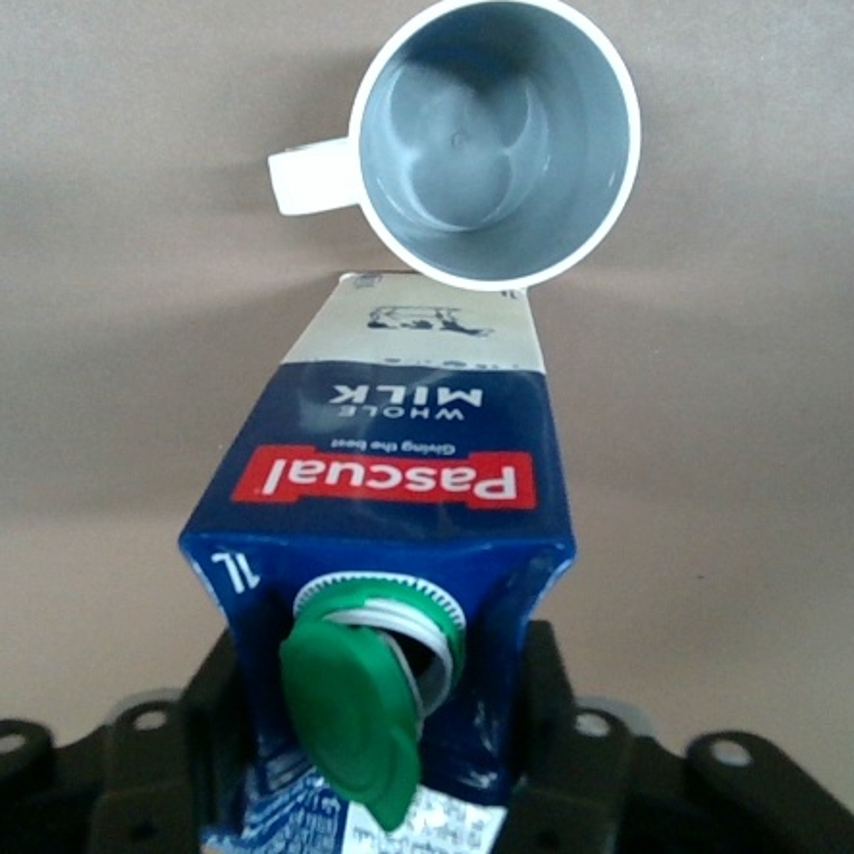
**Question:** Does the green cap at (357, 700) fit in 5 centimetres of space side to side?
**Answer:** yes

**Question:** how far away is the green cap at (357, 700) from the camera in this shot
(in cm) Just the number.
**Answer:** 11.8

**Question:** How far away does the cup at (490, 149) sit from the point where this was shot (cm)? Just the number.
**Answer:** 29.3

